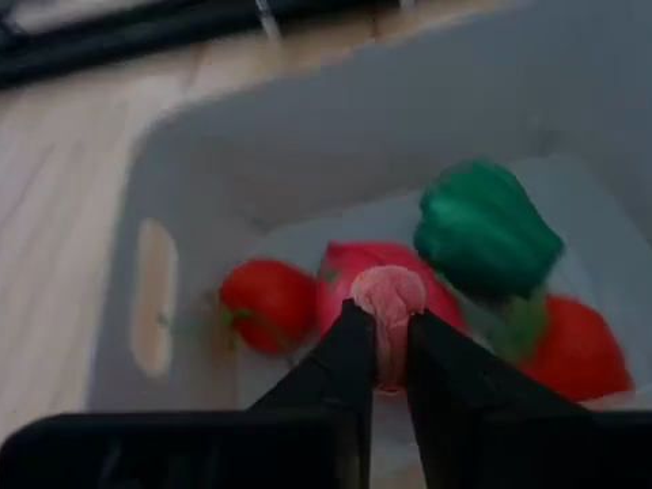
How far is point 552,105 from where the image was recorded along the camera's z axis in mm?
196

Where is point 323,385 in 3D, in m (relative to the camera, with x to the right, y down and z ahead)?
(0.000, 0.021, 0.065)

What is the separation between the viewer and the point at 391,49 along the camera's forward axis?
181 millimetres

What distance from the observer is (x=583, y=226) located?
7.52 inches

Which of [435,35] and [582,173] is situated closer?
[435,35]

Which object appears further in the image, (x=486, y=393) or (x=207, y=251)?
(x=207, y=251)

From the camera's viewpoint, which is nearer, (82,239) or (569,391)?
(569,391)

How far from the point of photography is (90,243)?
10.89 inches

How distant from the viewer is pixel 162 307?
232mm

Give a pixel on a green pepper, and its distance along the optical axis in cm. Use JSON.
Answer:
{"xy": [485, 228], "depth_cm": 15.1}

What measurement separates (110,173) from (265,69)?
0.14 m

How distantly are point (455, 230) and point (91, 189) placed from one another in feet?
0.86

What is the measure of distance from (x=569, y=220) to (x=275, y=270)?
13.4 centimetres

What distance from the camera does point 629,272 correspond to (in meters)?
0.17

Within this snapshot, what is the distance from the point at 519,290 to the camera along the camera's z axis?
0.15 metres

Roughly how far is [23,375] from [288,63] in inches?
10.32

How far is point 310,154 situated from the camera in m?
0.21

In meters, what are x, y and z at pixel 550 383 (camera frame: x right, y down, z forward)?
(0.068, 0.042, 0.128)
